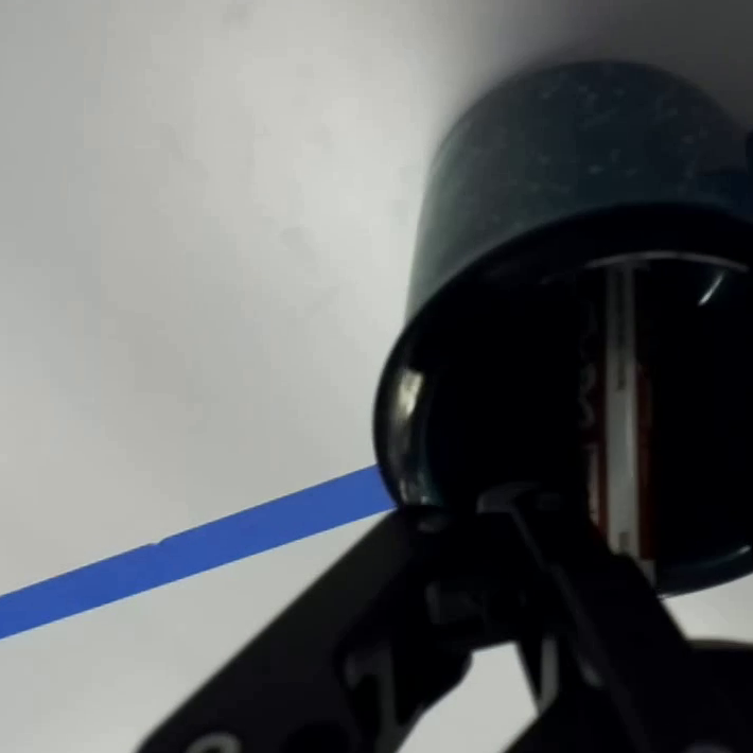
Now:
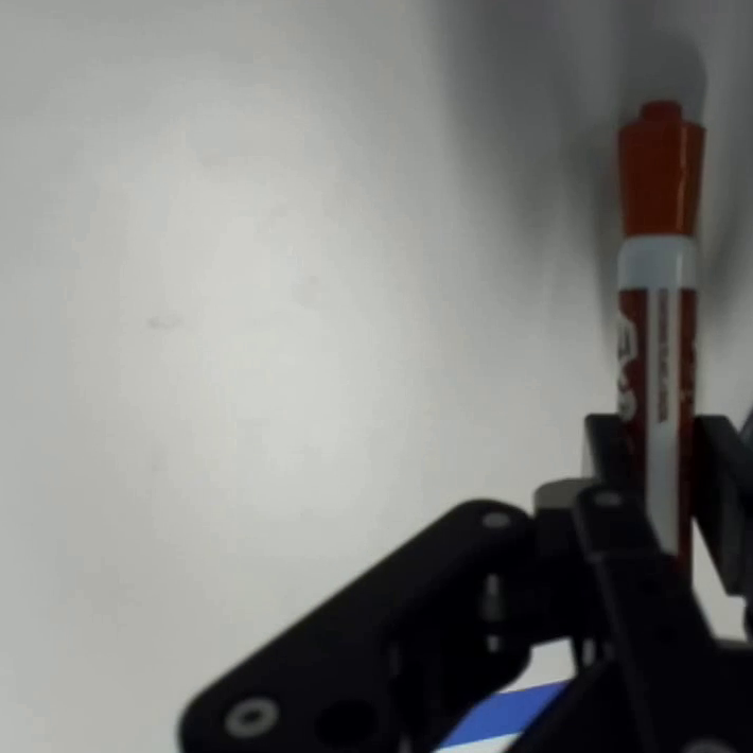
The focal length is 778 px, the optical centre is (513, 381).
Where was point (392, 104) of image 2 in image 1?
out of view
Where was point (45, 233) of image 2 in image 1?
out of view
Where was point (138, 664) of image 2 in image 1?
[20, 458]
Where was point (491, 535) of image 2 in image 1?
on the gripper
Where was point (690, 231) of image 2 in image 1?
out of view
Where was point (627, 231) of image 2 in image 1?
out of view
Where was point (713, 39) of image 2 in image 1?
out of view
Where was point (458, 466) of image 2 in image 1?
[187, 223]
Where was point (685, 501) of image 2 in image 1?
moved
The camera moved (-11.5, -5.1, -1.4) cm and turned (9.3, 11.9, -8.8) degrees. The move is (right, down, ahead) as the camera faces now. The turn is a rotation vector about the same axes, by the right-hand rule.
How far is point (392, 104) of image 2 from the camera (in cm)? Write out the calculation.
Match in image 1: out of view, so can't triangulate
Depth ≈ 16.5 cm
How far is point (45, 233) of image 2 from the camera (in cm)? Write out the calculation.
Match in image 1: out of view, so can't triangulate
Depth ≈ 17.0 cm
